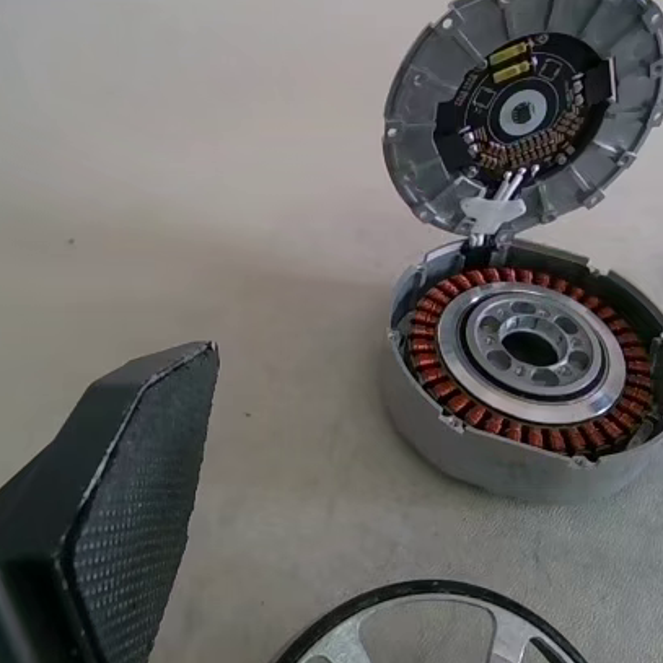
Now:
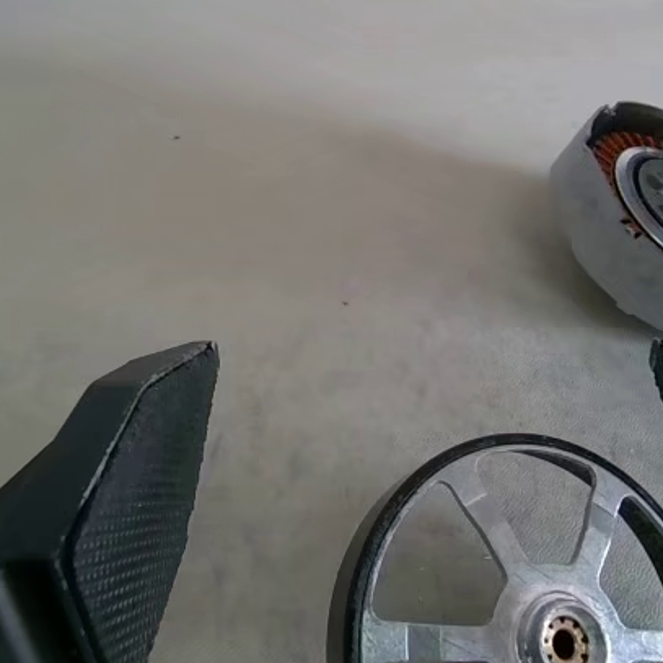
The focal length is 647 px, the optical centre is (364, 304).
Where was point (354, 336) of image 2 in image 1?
[257, 453]
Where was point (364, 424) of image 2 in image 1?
[267, 556]
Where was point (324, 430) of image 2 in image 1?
[224, 569]
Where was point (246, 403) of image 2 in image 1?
hidden
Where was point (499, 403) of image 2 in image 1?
[414, 511]
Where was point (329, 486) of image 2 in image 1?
[228, 636]
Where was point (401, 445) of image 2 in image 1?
[308, 576]
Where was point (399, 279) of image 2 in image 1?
[306, 382]
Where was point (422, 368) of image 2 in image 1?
[331, 482]
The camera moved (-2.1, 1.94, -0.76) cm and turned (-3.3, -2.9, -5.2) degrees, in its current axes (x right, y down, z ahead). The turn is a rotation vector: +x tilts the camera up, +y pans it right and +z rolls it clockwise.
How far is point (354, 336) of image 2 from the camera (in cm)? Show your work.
In image 1: (257, 453)
Lens distortion: small
With the camera's turn undone = (257, 453) rotated by (3.3, 2.9, 5.2) degrees = (280, 405)
Shift in x = 280 - 354 = -74 px
Pixels from centre = 280 - 364 = -84 px
Depth = (focal length · move right - pixels from centre · move ahead) / shift = (647 · (-2.1) - (-84) · (-0.76)) / (-74) = (-1358.7 - 63.84) / (-74) = -1422.54 / (-74) = 19.2 cm
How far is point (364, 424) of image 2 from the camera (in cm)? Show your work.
In image 1: (267, 556)
Lens distortion: small
With the camera's turn undone = (267, 556) rotated by (3.3, 2.9, 5.2) degrees = (282, 504)
Shift in x = 282 - 364 = -82 px
Pixels from centre = 282 - 364 = -82 px
Depth = (focal length · move right - pixels from centre · move ahead) / shift = (647 · (-2.1) - (-82) · (-0.76)) / (-82) = (-1358.7 - 62.32) / (-82) = -1421.02 / (-82) = 17.3 cm
